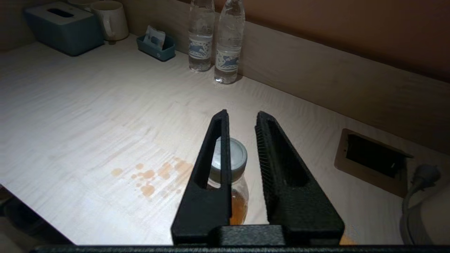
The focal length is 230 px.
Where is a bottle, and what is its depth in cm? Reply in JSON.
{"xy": [202, 15], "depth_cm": 54.5}
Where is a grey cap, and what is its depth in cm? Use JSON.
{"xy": [238, 151], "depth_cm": 15.8}
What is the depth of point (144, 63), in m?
0.655
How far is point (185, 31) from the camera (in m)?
0.661
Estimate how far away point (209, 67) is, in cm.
66.5
